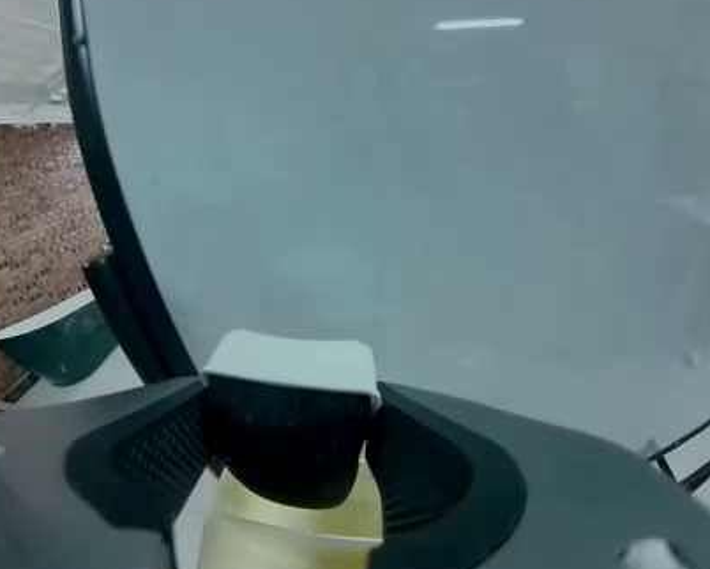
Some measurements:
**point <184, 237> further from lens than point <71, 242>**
Nope

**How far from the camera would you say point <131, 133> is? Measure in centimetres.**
Depth: 6.9 centimetres.

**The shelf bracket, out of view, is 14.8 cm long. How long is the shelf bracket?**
14.8 cm

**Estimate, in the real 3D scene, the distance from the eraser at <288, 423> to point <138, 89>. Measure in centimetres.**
Best guess: 13.1 centimetres.

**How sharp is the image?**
Somewhat soft and blurry

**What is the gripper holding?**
A dark block with a white top layer

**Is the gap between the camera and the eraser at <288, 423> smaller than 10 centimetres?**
Yep

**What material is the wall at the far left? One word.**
Brick

